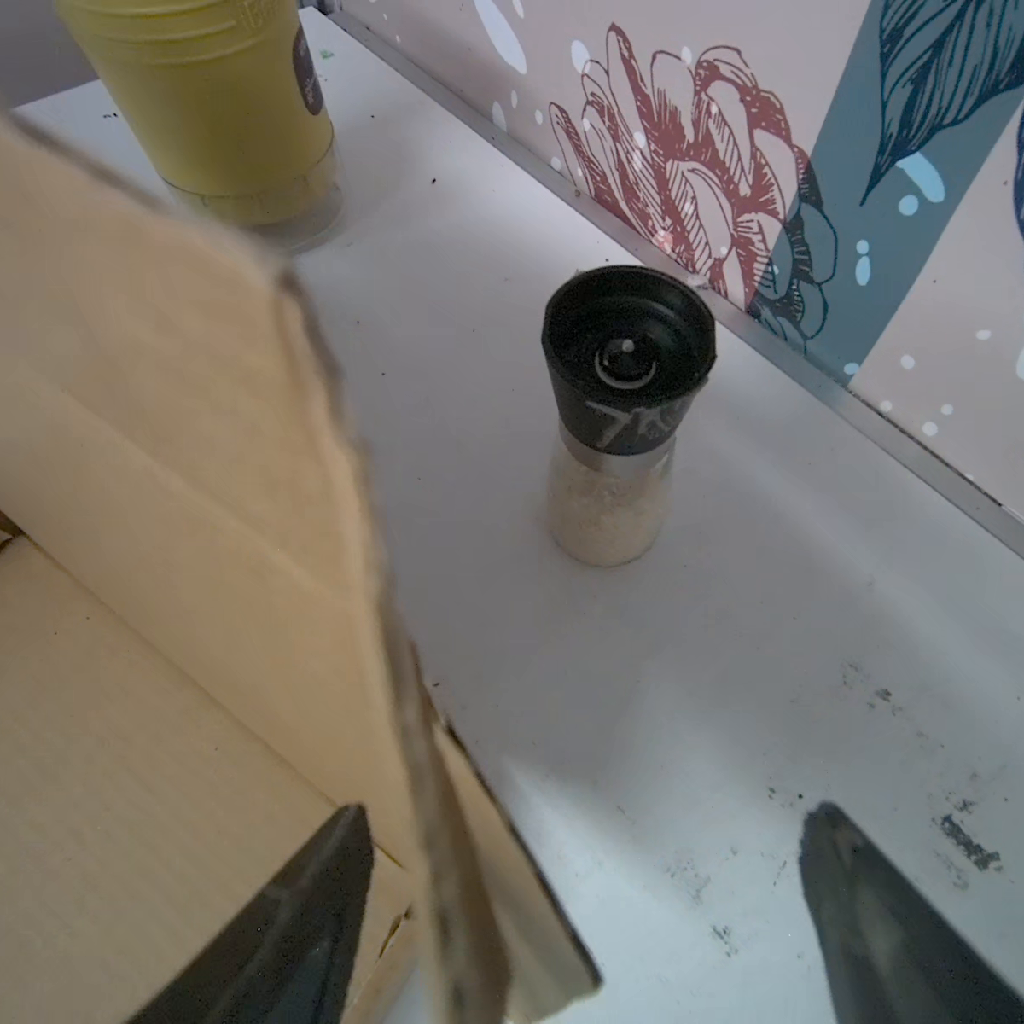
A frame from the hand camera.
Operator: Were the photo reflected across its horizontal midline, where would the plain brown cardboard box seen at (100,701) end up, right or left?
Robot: Left.
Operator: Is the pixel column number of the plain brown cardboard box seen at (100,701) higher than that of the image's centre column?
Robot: No.
